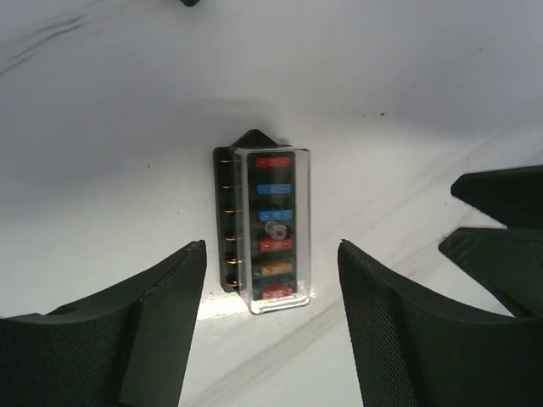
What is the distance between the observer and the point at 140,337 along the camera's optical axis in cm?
7.9

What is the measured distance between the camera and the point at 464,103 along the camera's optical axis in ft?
0.897

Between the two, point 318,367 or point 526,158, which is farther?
point 526,158

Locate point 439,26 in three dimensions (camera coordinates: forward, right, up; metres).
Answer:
(0.252, 0.128, 0.137)

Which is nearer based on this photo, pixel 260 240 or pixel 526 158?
pixel 260 240

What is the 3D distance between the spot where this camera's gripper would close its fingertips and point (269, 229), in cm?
4.2

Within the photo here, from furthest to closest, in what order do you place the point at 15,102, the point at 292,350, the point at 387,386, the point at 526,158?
the point at 526,158 → the point at 292,350 → the point at 15,102 → the point at 387,386

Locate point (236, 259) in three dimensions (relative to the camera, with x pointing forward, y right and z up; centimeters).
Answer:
(21.2, -2.3, -3.5)

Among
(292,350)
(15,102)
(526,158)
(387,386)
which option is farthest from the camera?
(526,158)

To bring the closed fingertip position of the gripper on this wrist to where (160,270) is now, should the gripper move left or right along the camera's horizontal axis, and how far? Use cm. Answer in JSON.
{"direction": "left", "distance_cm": 2.9}

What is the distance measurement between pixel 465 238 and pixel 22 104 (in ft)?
0.729

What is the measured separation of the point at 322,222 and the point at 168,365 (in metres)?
0.163

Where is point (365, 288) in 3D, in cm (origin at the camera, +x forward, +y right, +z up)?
(10.3, 2.9, -2.6)

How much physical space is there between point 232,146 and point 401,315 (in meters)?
0.157

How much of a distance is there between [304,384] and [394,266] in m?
0.120

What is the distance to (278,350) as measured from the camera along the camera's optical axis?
24.8cm

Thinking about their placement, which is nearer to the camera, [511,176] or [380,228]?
[511,176]

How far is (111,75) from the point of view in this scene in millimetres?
180

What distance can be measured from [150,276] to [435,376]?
7.8 cm

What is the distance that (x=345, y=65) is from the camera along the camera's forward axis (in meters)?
0.229

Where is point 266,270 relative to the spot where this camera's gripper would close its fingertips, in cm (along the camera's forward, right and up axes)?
(4.6, 0.3, -2.0)

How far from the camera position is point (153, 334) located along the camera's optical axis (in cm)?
8.7

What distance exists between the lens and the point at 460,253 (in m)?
0.144

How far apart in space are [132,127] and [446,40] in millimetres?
241

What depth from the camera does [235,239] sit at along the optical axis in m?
0.209

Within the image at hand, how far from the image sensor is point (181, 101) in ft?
0.640

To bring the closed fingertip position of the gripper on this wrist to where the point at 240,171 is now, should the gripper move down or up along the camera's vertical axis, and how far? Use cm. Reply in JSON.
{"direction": "up", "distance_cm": 3.7}
